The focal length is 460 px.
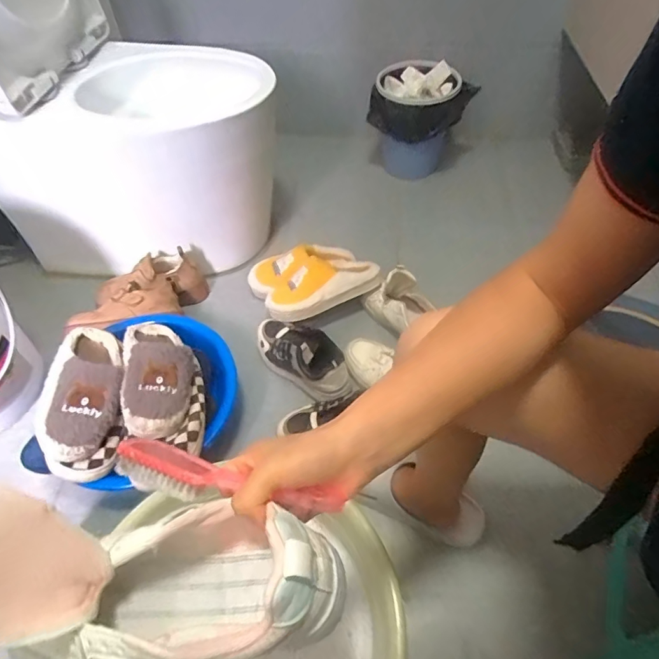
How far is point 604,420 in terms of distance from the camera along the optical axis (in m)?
0.443

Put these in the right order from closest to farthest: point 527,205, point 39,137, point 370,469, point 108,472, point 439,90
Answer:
1. point 370,469
2. point 108,472
3. point 39,137
4. point 439,90
5. point 527,205

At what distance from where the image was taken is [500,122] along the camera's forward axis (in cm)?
128.9

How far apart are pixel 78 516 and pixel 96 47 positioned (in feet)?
3.082

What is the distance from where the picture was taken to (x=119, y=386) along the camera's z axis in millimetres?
739

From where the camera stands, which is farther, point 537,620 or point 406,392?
point 537,620

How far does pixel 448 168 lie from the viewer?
1320 millimetres

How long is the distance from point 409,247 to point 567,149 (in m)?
0.500

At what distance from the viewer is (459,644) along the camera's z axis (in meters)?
0.637

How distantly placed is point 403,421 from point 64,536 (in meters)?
0.246

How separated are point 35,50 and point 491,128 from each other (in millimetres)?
1086

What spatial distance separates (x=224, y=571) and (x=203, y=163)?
822mm

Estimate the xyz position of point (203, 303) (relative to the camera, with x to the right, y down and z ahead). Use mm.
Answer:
(-289, -61, 1064)

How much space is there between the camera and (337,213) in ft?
4.080

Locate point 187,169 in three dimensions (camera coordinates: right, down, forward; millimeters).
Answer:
(-292, -330, 953)

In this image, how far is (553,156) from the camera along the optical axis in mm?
1265

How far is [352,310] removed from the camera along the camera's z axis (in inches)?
40.48

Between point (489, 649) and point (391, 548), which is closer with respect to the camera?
point (489, 649)

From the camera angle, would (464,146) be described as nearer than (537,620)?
No

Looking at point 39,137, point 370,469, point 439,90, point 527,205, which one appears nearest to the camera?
point 370,469

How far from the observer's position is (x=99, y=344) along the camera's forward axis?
0.831 metres

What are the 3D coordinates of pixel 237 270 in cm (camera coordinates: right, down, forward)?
(-22.2, -14.2, 111.7)

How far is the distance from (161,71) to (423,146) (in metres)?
0.716
